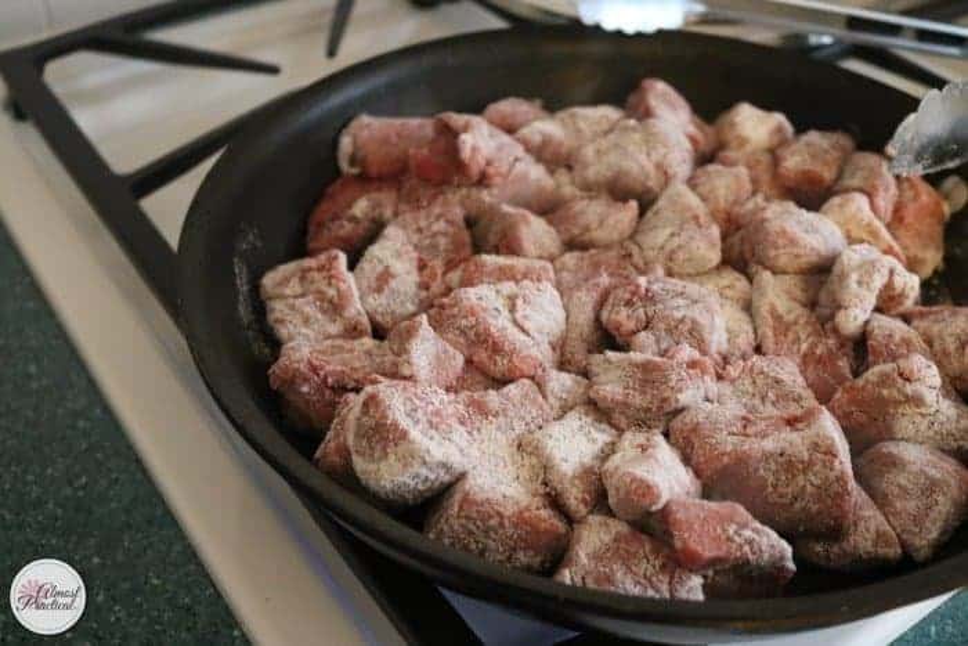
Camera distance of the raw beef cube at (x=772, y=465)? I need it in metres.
Approximately 0.385 m.

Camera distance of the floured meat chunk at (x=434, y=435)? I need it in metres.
Approximately 0.388 m.

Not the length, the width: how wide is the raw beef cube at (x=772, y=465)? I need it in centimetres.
It measures about 3.0 cm.

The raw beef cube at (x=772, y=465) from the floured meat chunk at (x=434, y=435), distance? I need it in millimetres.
That's roughly 87 mm.

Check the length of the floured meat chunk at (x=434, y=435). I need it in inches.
Maybe 2.0 in.

